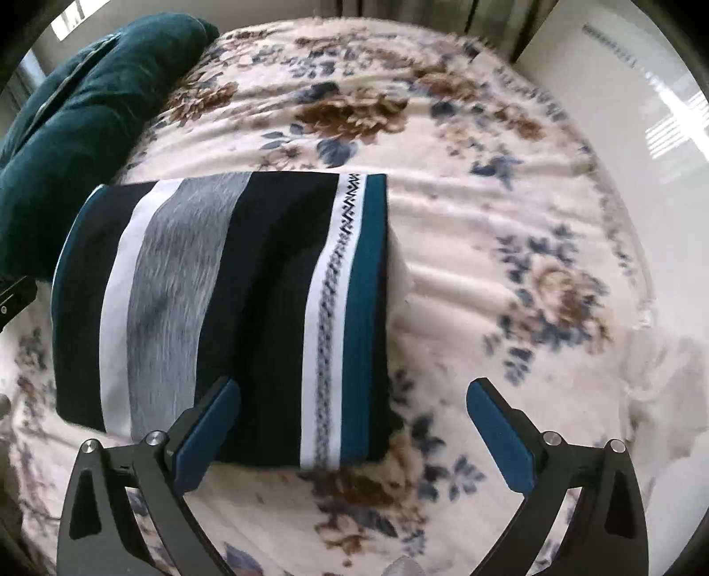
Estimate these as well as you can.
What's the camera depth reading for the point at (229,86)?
~402 millimetres.
